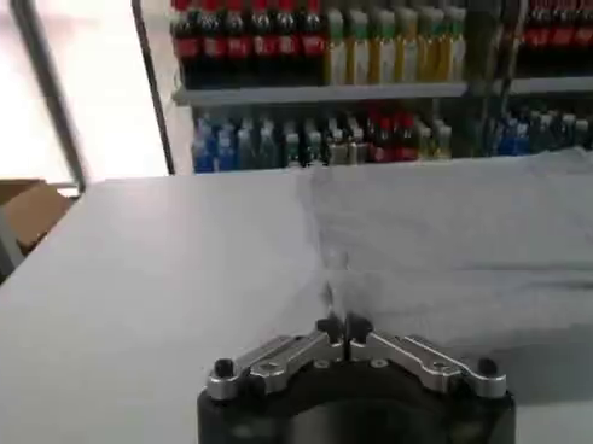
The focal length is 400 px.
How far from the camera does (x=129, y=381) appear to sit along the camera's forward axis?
245 mm

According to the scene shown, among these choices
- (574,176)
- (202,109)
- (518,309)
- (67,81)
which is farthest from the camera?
(67,81)

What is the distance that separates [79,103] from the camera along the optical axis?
1.795m

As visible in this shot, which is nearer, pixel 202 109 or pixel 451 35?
pixel 451 35

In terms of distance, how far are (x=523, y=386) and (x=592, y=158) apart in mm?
421

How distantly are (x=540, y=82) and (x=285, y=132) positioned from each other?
0.806 m

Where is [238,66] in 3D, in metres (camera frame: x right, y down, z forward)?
(-0.166, -0.449, 1.167)

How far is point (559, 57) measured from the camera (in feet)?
3.915

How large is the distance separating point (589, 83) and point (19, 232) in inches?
82.16

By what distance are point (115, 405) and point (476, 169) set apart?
45.0 centimetres

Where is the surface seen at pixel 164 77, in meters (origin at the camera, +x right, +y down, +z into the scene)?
(-0.379, -0.417, 1.178)

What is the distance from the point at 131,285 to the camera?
0.325m

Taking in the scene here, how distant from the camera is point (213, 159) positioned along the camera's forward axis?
1280 mm

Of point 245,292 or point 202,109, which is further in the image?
point 202,109

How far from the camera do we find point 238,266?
0.342 m

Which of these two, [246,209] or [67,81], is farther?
[67,81]

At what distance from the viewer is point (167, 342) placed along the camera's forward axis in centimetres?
27.1

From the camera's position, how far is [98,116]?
1.826 metres

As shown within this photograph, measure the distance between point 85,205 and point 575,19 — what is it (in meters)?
1.402

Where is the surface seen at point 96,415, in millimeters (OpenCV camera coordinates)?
(-112, 109, 227)

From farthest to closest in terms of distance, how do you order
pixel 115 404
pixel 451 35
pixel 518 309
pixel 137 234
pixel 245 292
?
1. pixel 451 35
2. pixel 137 234
3. pixel 245 292
4. pixel 518 309
5. pixel 115 404

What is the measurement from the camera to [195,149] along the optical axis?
4.168ft

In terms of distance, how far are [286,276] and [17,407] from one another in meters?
0.188
